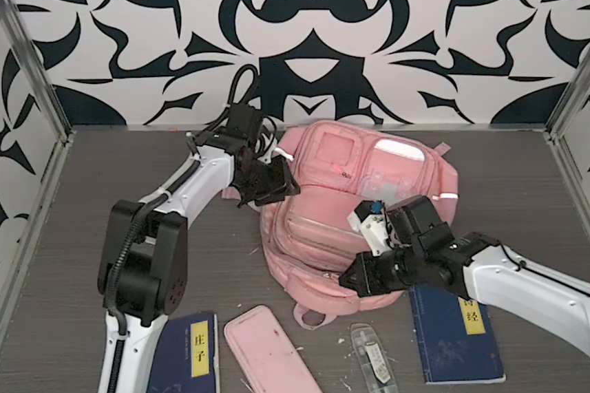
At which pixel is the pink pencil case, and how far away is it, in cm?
(256, 338), 89.3 cm
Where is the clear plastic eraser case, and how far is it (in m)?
(377, 369), 0.865 m
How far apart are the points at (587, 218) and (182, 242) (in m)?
0.935
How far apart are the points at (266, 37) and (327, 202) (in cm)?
37.4
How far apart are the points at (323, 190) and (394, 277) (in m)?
0.331
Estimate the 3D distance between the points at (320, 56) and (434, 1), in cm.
25.7
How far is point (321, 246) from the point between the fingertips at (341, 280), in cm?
10.1
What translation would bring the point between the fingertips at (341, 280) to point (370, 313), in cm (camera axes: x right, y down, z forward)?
5.7, 6.8, 4.9
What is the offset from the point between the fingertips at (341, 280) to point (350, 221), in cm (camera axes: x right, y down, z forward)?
1.1, -10.2, -3.0
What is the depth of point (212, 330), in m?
0.894
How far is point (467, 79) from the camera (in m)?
1.205
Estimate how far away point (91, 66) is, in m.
1.148
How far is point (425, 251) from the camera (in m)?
0.704
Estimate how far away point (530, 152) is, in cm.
125.0
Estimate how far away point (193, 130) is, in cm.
124.8
